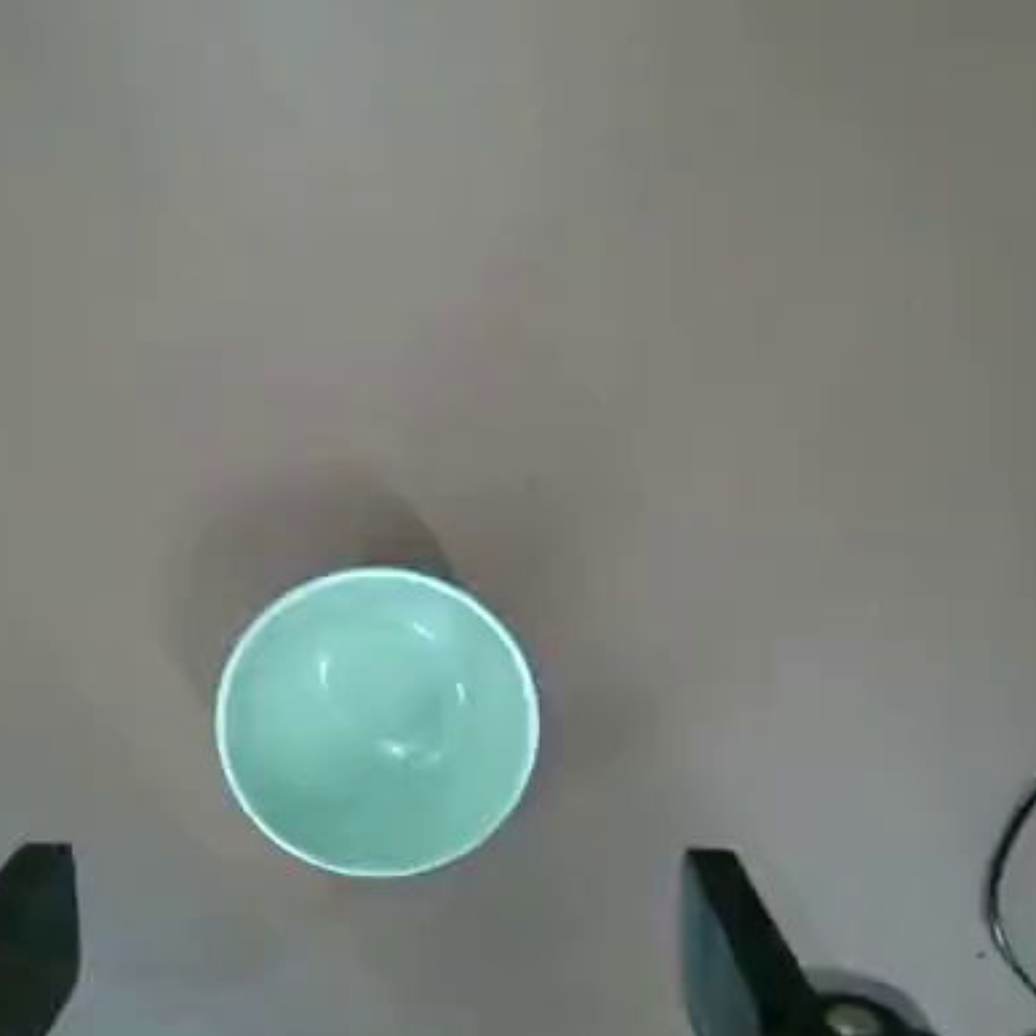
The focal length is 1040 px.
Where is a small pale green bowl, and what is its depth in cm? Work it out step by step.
Pixel: (377, 698)
Edges: (217, 723), (538, 723)
Apparent size = 538 - 217 = 321 px
Real size ≈ 12.1 cm
Distance = focal length × real size / apparent size = 1040 × 12.1 / 321 = 39.2 cm
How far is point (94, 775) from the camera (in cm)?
44.4
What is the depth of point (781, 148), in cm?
40.9
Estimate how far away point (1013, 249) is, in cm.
41.8
